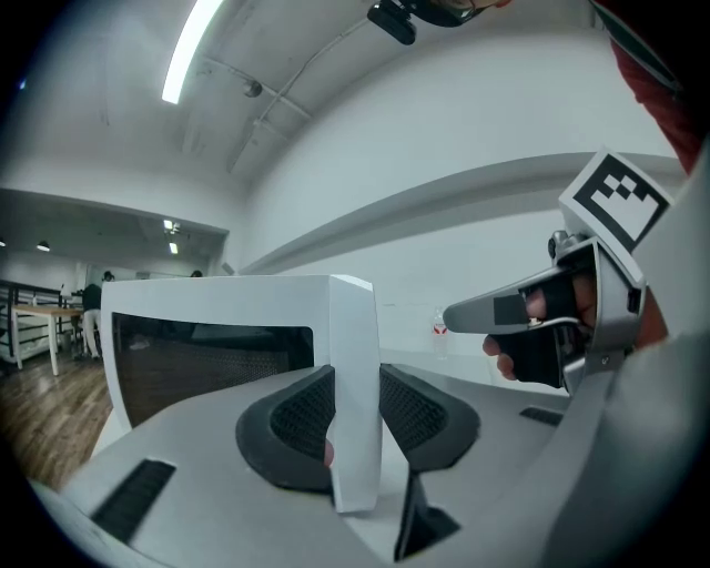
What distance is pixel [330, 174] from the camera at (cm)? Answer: about 103.4 centimetres
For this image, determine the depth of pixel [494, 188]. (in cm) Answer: about 57.2 centimetres
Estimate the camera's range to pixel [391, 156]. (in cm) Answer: about 74.7 centimetres
